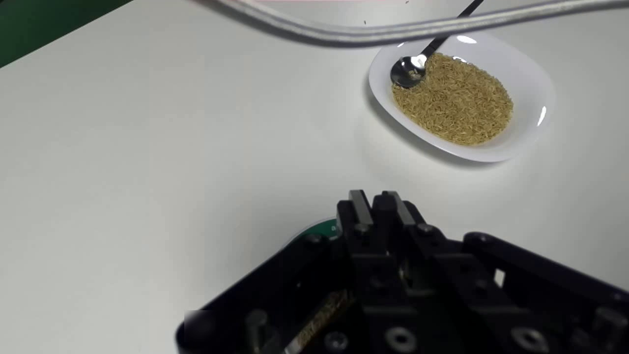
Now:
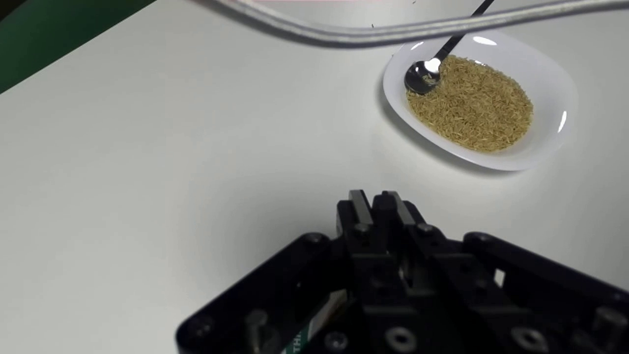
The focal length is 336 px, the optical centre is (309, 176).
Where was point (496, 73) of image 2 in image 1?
[480, 72]
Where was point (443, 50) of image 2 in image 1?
[430, 47]
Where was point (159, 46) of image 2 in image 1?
[154, 37]
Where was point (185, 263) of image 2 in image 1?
[169, 242]
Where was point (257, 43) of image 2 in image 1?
[249, 37]
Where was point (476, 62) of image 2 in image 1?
[462, 60]
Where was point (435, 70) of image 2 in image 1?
[421, 65]
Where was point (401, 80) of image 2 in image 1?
[387, 74]
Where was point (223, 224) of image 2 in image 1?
[208, 206]
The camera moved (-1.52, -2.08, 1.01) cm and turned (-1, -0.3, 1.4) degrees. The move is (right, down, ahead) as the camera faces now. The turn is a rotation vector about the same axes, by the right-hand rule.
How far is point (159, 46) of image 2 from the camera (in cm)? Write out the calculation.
Same point in image 1: (154, 37)
Lens distortion: small
Corrected for the turn = (154, 37) rotated by (1, 0.3, -1.4) degrees = (152, 34)
Parallax in y = 34 − 46 = -12 px
Pixels from centre = 34 − 176 = -142 px
Depth = (focal length × move down − pixels from centre × move ahead) ÷ parallax = (336 × (-2.08) − (-142) × 1.01) ÷ (-12) = (-698.88 − (-143.42)) ÷ (-12) = -555.46 ÷ (-12) = 46.3 cm
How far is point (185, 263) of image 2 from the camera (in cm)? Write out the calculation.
Same point in image 1: (169, 242)
Lens distortion: small
Corrected for the turn = (169, 242) rotated by (1, 0.3, -1.4) degrees = (173, 239)
Parallax in y = 239 − 263 = -24 px
Pixels from centre = 239 − 176 = 63 px
Depth = (focal length × move down − pixels from centre × move ahead) ÷ parallax = (336 × (-2.08) − 63 × 1.01) ÷ (-24) = (-698.88 − 63.63) ÷ (-24) = -762.51 ÷ (-24) = 31.8 cm
